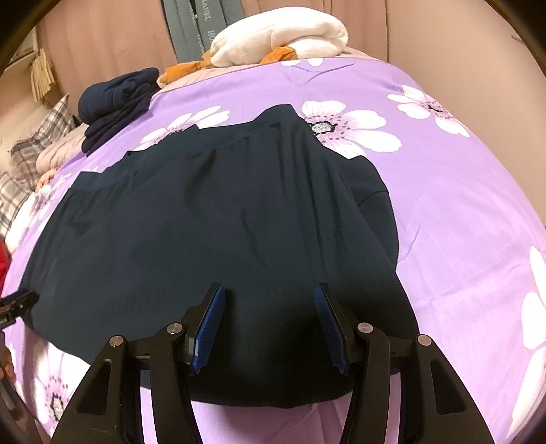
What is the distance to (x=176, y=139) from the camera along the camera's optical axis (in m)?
0.27

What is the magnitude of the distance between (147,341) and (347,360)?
0.08m

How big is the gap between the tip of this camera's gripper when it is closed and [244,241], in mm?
38

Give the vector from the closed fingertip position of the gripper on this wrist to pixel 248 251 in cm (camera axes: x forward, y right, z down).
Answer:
(0.5, -1.6, -2.6)

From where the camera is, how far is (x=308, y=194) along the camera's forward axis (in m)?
0.14

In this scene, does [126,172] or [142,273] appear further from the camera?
[126,172]

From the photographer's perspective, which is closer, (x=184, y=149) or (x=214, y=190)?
(x=214, y=190)

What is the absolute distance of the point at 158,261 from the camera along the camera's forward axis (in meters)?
0.14

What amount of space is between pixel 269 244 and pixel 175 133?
267mm

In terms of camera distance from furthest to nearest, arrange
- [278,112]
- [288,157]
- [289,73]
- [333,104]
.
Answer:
[289,73] > [333,104] > [278,112] > [288,157]

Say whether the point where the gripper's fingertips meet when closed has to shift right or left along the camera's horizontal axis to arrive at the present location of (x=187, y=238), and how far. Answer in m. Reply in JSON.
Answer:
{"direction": "left", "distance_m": 0.064}

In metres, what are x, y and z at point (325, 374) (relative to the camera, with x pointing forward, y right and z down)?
(0.091, 0.029, 0.075)

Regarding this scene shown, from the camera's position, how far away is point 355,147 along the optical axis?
0.23 m

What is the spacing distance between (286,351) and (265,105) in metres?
0.43

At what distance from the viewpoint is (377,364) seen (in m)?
0.05

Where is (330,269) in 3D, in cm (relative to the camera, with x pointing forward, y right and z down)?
(11.6, 3.4, 2.0)

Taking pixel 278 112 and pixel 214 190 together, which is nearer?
pixel 214 190

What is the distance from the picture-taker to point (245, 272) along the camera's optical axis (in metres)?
0.13

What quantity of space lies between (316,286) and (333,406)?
0.08m

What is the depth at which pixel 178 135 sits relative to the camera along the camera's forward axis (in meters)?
0.28

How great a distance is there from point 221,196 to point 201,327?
11.4 cm

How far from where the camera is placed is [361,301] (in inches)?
3.99

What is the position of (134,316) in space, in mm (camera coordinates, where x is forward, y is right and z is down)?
(125, -104, 62)

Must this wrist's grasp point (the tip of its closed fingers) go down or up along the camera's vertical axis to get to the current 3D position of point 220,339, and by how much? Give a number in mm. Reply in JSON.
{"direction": "down", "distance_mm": 23}

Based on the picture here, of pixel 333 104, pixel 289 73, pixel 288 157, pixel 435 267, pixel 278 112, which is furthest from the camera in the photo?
pixel 289 73

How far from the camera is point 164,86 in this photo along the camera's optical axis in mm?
629

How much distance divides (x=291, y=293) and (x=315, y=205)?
0.197ft
